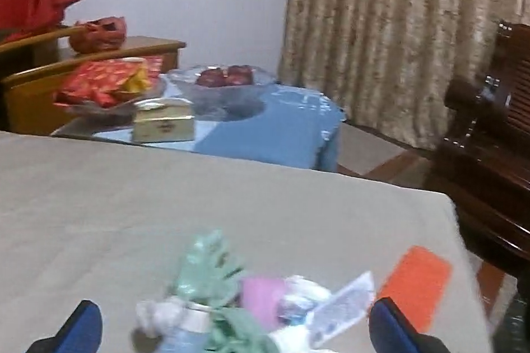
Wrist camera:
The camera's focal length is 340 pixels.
Prompt: How wide must the gripper open to fit around the box @ 162,119 in millimetres?
Response: 117 mm or so.

